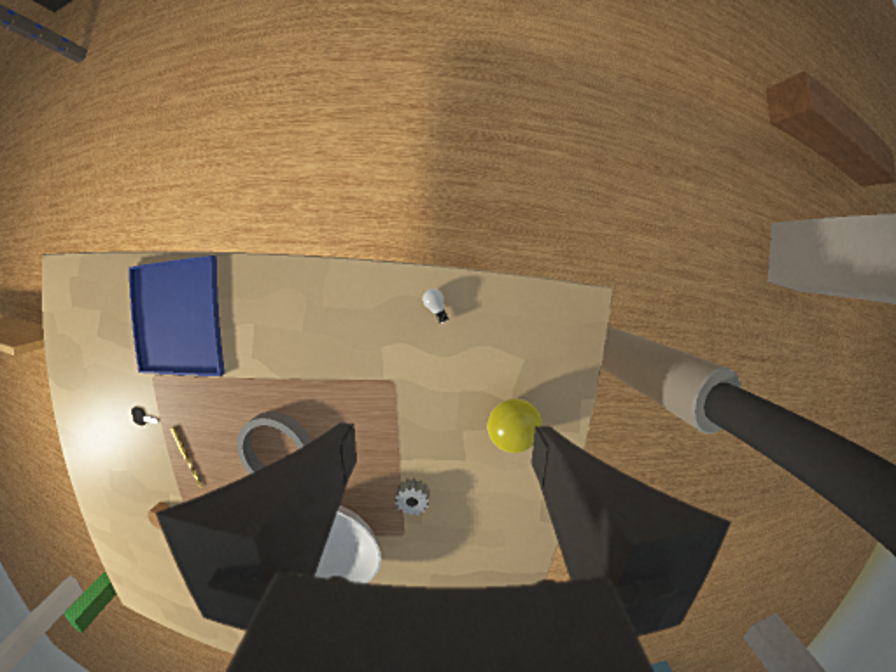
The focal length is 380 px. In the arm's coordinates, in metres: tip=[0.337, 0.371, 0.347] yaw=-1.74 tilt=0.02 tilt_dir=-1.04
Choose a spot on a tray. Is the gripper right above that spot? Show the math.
Tray: at (177, 317)
Spot straight below the gripper: (442, 335)
Gap right in the picture: about -0.325 m
Gap up in the picture: about 0.018 m
Picture right, in the arm's axes = (cos(yaw), sin(yaw)) = (cos(-1.74), sin(-1.74)) = (-0.168, -0.986)
Picture up, in the arm's axes = (-sin(yaw), cos(yaw)) = (0.986, -0.168)
Move = gap right * picture right + gap up * picture up = -0.325 * (-0.168, -0.986) + 0.018 * (0.986, -0.168) = (0.072, 0.317) m
Goal = tip + move = (0.337, 0.371) + (0.072, 0.317) = (0.409, 0.688) m
Length of the move = sqrt(0.072^2 + 0.317^2) = 0.325 m
Lined up (within 0.02 m)? 0.325 >= 0.02, so no
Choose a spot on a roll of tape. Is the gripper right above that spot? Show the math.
Roll of tape: at (275, 420)
Spot straight below the gripper: (442, 335)
Gap right in the picture: about -0.182 m
Gap up in the picture: about -0.094 m
Picture right, in the arm's axes = (cos(yaw), sin(yaw)) = (cos(-1.74), sin(-1.74)) = (-0.168, -0.986)
Picture up, in the arm's axes = (-sin(yaw), cos(yaw)) = (0.986, -0.168)
Move = gap right * picture right + gap up * picture up = -0.182 * (-0.168, -0.986) + (-0.094) * (0.986, -0.168) = (-0.062, 0.195) m
Goal = tip + move = (0.337, 0.371) + (-0.062, 0.195) = (0.275, 0.566) m
Length of the move = sqrt((-0.062)^2 + 0.195^2) = 0.205 m
Lined up (within 0.02 m)? 0.205 >= 0.02, so no
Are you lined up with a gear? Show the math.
Gear: at (412, 490)
Spot straight below the gripper: (442, 335)
Gap right in the picture: about -0.031 m
Gap up in the picture: about -0.172 m
Picture right, in the arm's axes = (cos(yaw), sin(yaw)) = (cos(-1.74), sin(-1.74)) = (-0.168, -0.986)
Picture up, in the arm's axes = (-sin(yaw), cos(yaw)) = (0.986, -0.168)
Move = gap right * picture right + gap up * picture up = -0.031 * (-0.168, -0.986) + (-0.172) * (0.986, -0.168) = (-0.164, 0.059) m
Goal = tip + move = (0.337, 0.371) + (-0.164, 0.059) = (0.173, 0.430) m
Length of the move = sqrt((-0.164)^2 + 0.059^2) = 0.174 m
Lined up (within 0.02 m)? 0.174 >= 0.02, so no
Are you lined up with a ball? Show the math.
Ball: at (513, 426)
Spot straight below the gripper: (442, 335)
Gap right in the picture: about 0.069 m
Gap up in the picture: about -0.078 m
Picture right, in the arm's axes = (cos(yaw), sin(yaw)) = (cos(-1.74), sin(-1.74)) = (-0.168, -0.986)
Picture up, in the arm's axes = (-sin(yaw), cos(yaw)) = (0.986, -0.168)
Move = gap right * picture right + gap up * picture up = 0.069 * (-0.168, -0.986) + (-0.078) * (0.986, -0.168) = (-0.089, -0.055) m
Goal = tip + move = (0.337, 0.371) + (-0.089, -0.055) = (0.248, 0.316) m
Length of the move = sqrt((-0.089)^2 + (-0.055)^2) = 0.105 m
Lined up (within 0.02 m)? 0.105 >= 0.02, so no
